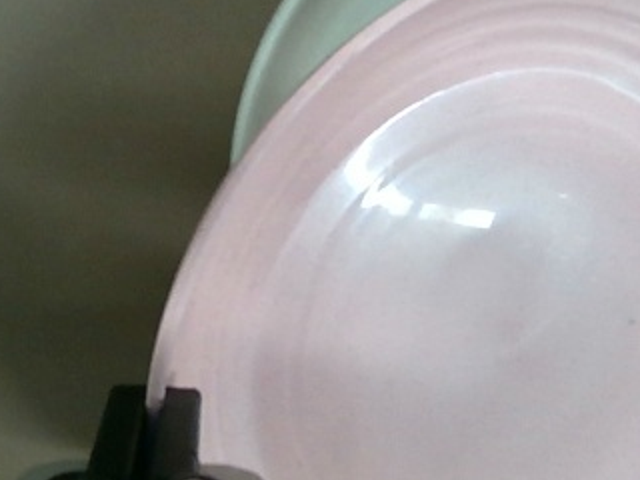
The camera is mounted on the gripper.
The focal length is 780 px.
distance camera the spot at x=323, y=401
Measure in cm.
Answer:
18.9 cm
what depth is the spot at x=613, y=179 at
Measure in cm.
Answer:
19.4 cm
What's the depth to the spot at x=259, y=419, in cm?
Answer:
18.3 cm
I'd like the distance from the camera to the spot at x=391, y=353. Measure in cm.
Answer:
19.3 cm
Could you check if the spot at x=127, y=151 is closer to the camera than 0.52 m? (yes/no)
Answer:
Yes
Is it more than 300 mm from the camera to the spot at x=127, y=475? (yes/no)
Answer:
No
